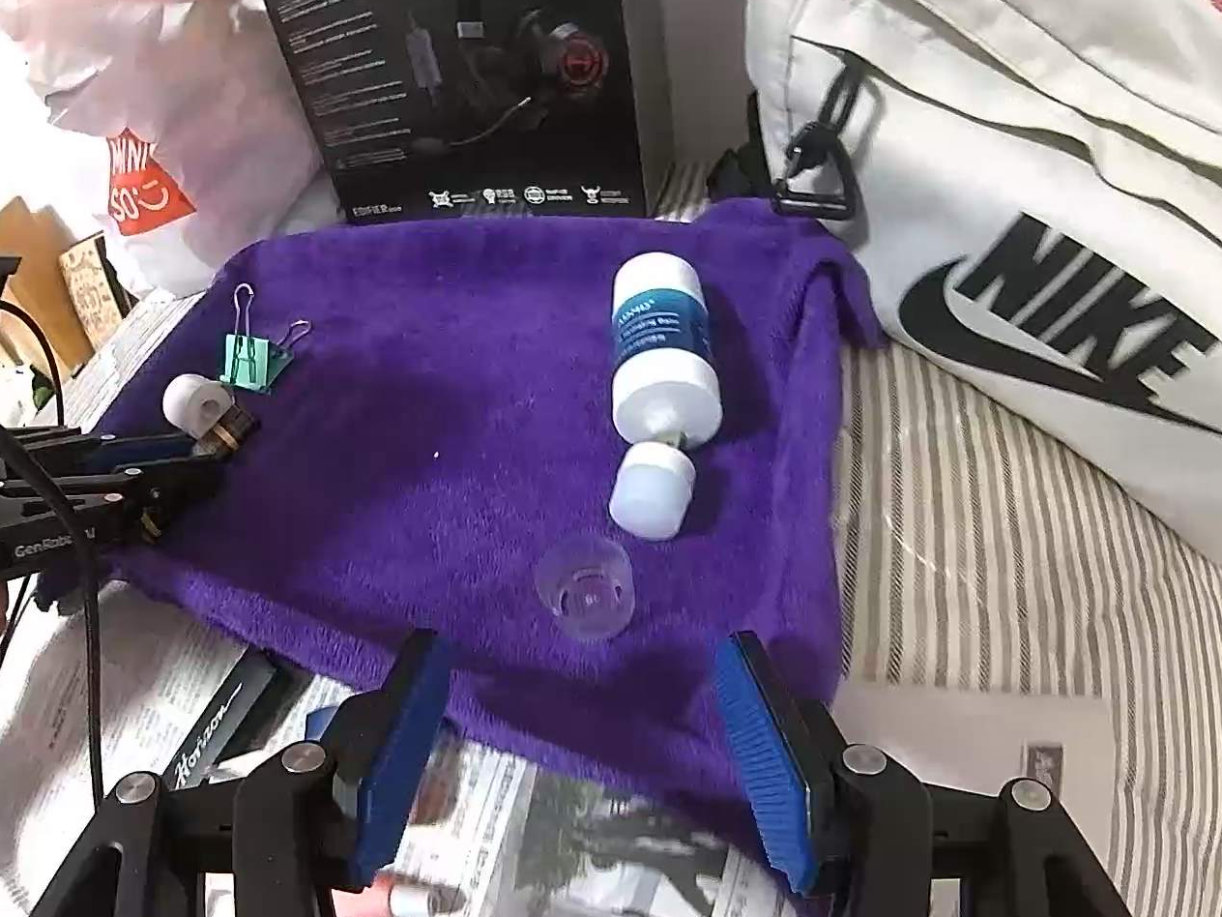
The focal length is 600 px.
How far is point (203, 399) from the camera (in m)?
0.240
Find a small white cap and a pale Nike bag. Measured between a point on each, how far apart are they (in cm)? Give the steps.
Small white cap: at (649, 490), depth ≈ 17.4 cm
Pale Nike bag: at (1056, 238), depth ≈ 13.0 cm
Gap in the image plane ≈ 15.1 cm
Depth gap = 17.4 - 13.0 = 4.4 cm
Straight-line distance = √(gap in the image plane² + depth gap²) = √(15.1² + 4.4²) = 15.7 cm
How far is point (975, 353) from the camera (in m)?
0.185
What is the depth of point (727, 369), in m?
0.223
